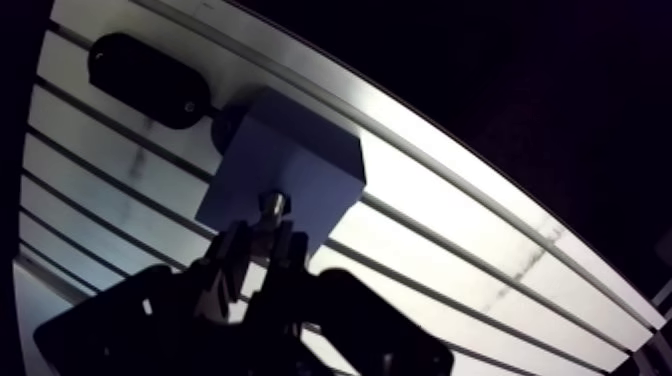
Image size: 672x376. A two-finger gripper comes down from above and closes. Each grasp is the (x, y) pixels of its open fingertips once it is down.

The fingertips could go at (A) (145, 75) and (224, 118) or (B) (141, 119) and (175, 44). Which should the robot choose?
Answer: B

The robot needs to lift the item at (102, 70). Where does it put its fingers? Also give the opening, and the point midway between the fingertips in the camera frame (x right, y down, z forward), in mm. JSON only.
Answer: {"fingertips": [[119, 21], [160, 131]], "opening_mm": 90, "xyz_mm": [-140, -88, 242]}

